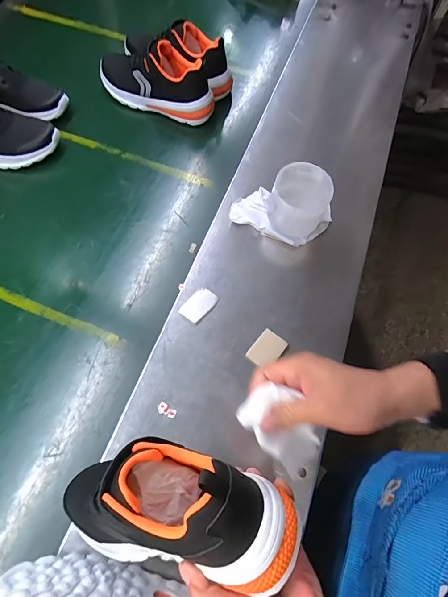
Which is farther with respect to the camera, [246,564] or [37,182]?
[37,182]

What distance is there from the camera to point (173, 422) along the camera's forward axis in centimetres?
48.5

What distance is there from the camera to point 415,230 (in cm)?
138.8

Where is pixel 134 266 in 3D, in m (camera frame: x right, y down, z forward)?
(-0.154, -0.055, 0.613)

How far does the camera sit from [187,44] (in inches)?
29.91

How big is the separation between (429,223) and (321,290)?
1109 millimetres

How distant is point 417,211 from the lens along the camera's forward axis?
55.23 inches

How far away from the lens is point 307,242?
2.009 ft

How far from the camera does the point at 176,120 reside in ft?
2.469

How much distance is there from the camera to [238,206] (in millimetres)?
606

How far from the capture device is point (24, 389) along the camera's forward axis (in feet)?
1.711

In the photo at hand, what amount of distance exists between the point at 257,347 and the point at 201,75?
1.776 ft

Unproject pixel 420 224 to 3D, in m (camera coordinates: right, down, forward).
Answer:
(0.762, -0.287, 1.385)

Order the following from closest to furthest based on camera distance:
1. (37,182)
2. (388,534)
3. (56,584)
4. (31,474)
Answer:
(56,584)
(388,534)
(31,474)
(37,182)

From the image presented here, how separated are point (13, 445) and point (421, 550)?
0.503 m

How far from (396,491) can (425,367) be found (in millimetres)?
246

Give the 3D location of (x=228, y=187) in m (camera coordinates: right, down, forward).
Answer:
(0.009, -0.215, 0.689)

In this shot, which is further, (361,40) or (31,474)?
(361,40)

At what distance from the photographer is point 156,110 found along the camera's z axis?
2.464 ft

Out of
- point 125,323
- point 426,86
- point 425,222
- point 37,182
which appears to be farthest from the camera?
point 425,222

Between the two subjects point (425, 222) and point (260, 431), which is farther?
point (425, 222)

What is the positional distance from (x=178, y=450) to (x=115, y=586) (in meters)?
0.172

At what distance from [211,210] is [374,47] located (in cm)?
67.5
